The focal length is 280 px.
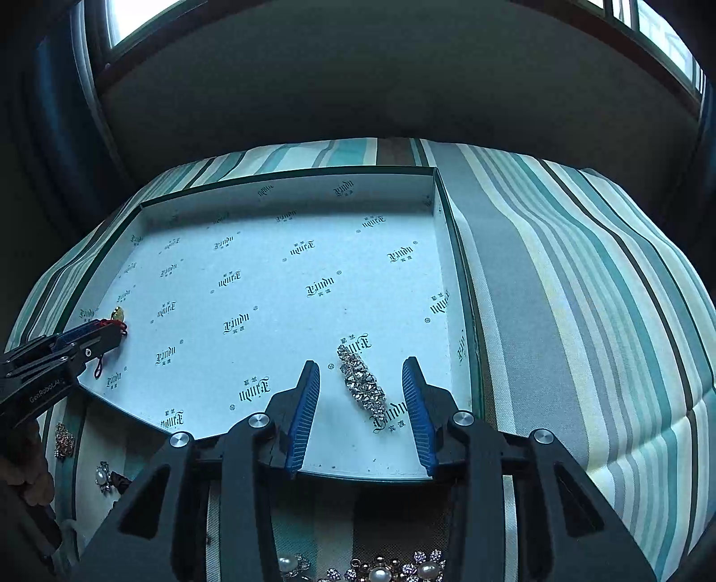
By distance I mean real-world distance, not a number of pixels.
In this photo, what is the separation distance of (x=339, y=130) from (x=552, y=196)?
38.7cm

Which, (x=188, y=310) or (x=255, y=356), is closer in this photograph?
(x=255, y=356)

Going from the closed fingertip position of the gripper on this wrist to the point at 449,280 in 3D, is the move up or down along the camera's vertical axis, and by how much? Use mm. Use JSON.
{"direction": "up", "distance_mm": 48}

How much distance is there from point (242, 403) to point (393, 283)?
11.5 cm

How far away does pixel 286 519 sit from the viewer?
93 millimetres

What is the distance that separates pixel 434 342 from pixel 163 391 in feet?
0.56

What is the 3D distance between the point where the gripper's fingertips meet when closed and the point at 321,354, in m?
0.03

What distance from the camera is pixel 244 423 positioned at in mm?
75

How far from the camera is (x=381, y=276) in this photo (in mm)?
176

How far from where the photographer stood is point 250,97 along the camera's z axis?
0.41 meters

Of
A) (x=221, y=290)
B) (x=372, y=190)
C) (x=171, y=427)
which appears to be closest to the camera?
(x=171, y=427)

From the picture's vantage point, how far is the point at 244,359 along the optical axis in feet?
0.48

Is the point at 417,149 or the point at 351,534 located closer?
the point at 351,534

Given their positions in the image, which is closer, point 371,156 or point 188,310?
point 188,310

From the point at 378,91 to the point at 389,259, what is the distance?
1.330ft

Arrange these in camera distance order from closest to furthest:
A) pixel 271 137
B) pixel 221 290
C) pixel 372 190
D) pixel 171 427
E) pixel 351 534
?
pixel 351 534 < pixel 171 427 < pixel 221 290 < pixel 372 190 < pixel 271 137

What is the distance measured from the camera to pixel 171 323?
0.17 metres

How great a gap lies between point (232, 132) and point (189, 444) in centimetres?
61.3

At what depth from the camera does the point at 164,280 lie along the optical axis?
0.19 m

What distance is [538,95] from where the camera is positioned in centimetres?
34.0

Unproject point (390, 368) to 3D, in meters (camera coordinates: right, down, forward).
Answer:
(0.015, 0.036, 0.138)

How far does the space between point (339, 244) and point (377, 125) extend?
0.37 metres

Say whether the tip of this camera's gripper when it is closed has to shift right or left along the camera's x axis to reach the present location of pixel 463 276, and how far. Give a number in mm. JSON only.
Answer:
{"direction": "right", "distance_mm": 51}

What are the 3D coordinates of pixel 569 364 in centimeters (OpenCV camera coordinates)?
(12.6, 3.9, 12.7)

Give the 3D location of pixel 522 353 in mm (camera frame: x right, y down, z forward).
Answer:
(93, 31, 137)

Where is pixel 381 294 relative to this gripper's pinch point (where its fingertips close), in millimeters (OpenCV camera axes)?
(11, -39, 39)

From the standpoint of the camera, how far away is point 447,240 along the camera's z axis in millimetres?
164
